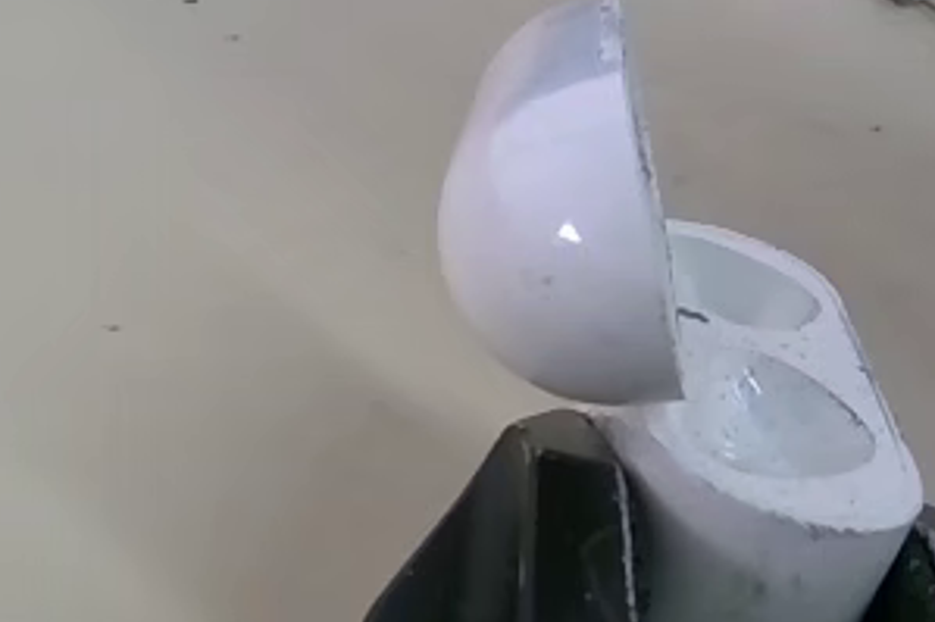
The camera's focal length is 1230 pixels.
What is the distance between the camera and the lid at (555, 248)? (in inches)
Around 2.8 inches.
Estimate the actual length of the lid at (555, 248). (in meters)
I'd say 0.024 meters.
